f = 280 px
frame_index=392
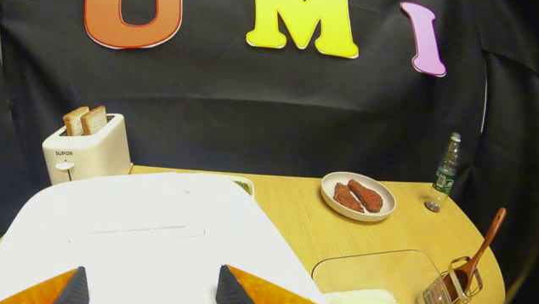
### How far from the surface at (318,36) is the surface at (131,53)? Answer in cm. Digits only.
52.2

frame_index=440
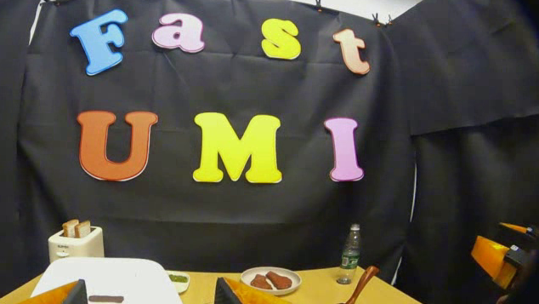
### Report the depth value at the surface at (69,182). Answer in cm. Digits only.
79.4

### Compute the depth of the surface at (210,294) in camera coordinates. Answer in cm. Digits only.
64.7

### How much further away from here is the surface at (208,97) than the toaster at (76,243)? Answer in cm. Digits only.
48.8

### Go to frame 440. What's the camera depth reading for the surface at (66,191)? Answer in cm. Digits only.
78.2

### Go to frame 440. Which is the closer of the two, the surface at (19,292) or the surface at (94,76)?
surface at (19,292)

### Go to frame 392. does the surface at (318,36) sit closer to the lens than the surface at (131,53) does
no

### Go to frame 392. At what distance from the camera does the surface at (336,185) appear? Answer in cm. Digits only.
66.3

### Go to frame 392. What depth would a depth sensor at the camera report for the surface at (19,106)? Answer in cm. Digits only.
51.8

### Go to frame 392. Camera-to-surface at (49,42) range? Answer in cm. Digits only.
50.7

